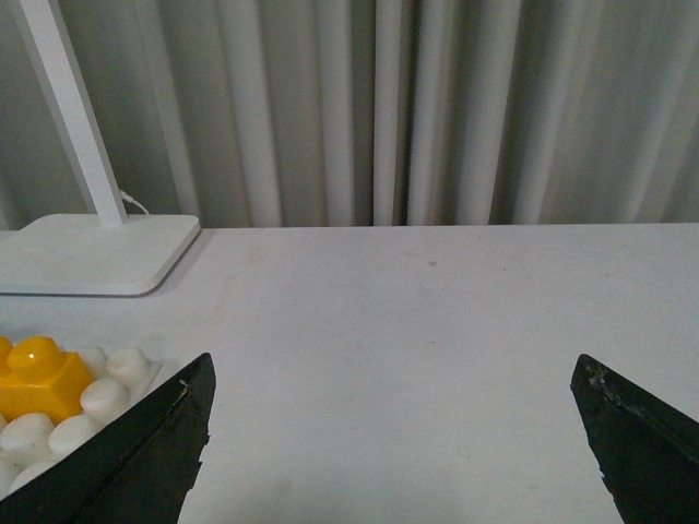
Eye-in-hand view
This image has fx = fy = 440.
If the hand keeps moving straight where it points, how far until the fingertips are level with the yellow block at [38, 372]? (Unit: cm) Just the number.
11

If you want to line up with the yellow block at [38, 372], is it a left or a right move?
left

